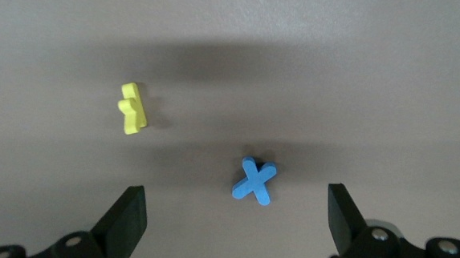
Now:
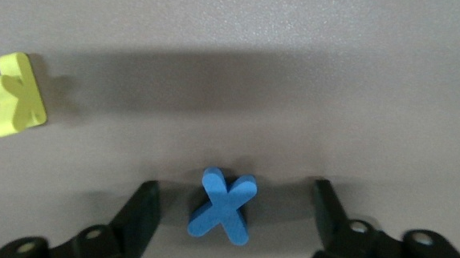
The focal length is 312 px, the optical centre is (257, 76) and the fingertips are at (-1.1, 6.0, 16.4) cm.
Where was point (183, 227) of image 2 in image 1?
[229, 192]
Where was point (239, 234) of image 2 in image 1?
[264, 198]
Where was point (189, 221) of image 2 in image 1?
[233, 189]
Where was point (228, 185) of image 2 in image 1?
[258, 167]
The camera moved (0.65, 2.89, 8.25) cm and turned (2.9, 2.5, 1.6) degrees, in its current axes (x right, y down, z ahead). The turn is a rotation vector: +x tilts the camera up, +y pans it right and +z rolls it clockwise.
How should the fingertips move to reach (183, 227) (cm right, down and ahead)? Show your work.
Match in image 1: (229, 192)
Lens distortion: small
Corrected for the turn = (229, 192) rotated by (-2.9, -2.5, -1.6) degrees = (218, 212)
Disparity in x = 218 − 183 = 35 px
Pixels from centre = 218 − 257 = -39 px
Depth = (focal length × move right − pixels from centre × move ahead) / disparity = (312 × 0.65 − (-39) × 8.25) / 35 = (202.8 − (-321.75)) / 35 = 524.55 / 35 = 15.0 cm
Right of the camera = (x − centre x) × depth / focal length = (183 − 257) × 15.0 / 312 = -3.6 cm
Down from the camera = (y − centre y) × depth / focal length = (227 − 76) × 15.0 / 312 = 7.3 cm
Offset = (right, down, depth) − fingertips = (-3.6, 7.3, 15.0) − (-1.1, 6.0, 16.4) = (-2.5, 1.3, -1.4) cm
Between the fingers? maybe
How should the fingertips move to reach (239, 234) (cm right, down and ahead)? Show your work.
Match in image 1: (264, 198)
Lens distortion: small
Corrected for the turn = (264, 198) rotated by (-2.9, -2.5, -1.6) degrees = (254, 216)
Disparity in y = 216 − 234 = -18 px
Pixels from centre = 216 − 76 = 140 px
Depth = (focal length × move down − pixels from centre × move ahead) / disparity = (312 × 2.89 − 140 × 8.25) / (-18) = (901.68 − 1155) / (-18) = -253.32 / (-18) = 14.1 cm
Right of the camera = (x − centre x) × depth / focal length = (239 − 257) × 14.1 / 312 = -0.8 cm
Down from the camera = (y − centre y) × depth / focal length = (234 − 76) × 14.1 / 312 = 7.1 cm
Offset = (right, down, depth) − fingertips = (-0.8, 7.1, 14.1) − (-1.1, 6.0, 16.4) = (0.3, 1.1, -2.3) cm
Between the fingers? maybe
